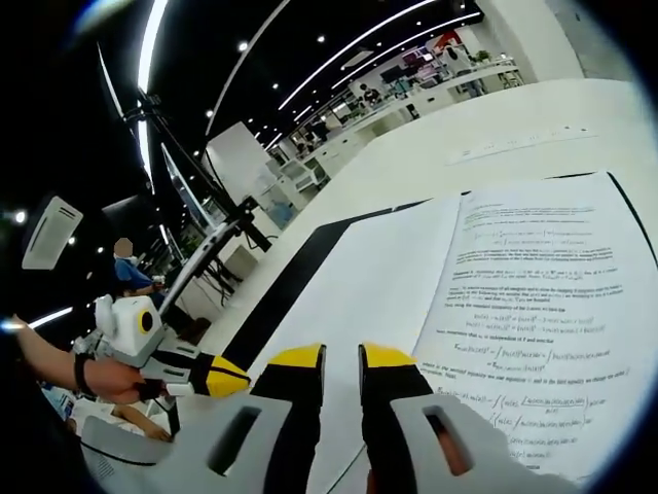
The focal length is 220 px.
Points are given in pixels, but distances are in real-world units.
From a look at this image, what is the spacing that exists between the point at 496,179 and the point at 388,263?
0.169m

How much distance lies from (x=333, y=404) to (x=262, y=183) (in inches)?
173.45

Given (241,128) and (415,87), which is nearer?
(415,87)

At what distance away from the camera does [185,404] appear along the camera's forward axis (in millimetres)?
241

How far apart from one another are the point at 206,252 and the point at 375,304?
1.230 feet

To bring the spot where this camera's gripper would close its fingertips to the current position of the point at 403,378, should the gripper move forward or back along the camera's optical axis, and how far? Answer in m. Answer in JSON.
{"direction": "back", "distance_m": 0.045}

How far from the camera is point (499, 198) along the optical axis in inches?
6.36

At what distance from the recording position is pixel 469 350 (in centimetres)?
9.8

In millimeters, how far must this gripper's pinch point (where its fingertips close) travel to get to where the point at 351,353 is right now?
34

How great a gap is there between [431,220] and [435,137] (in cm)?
36.1

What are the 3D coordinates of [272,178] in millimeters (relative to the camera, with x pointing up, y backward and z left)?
(1329, -3646, 1153)

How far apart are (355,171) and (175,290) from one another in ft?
1.881

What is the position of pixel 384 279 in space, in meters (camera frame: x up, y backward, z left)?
(-0.025, -0.198, -0.044)

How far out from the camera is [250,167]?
401.9 cm

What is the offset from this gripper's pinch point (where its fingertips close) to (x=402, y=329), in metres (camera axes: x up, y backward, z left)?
(0.007, -0.016, -0.042)

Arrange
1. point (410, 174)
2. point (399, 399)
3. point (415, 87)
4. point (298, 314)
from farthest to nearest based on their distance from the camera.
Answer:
1. point (415, 87)
2. point (410, 174)
3. point (298, 314)
4. point (399, 399)

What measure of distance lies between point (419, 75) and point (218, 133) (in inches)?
183.40

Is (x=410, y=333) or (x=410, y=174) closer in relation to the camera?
(x=410, y=333)

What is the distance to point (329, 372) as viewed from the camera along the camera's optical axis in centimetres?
15.3

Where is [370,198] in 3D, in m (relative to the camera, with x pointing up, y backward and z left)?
(0.099, -0.384, -0.061)

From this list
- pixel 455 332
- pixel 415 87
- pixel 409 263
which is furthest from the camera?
pixel 415 87

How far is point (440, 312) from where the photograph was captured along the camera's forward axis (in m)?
0.131

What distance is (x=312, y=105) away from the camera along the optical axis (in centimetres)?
473.7

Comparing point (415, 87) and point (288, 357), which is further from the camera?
point (415, 87)

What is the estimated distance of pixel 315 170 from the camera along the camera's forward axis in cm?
299.1

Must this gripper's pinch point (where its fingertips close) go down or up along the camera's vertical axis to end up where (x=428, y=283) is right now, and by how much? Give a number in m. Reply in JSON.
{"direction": "up", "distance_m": 0.038}

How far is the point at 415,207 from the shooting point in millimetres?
255
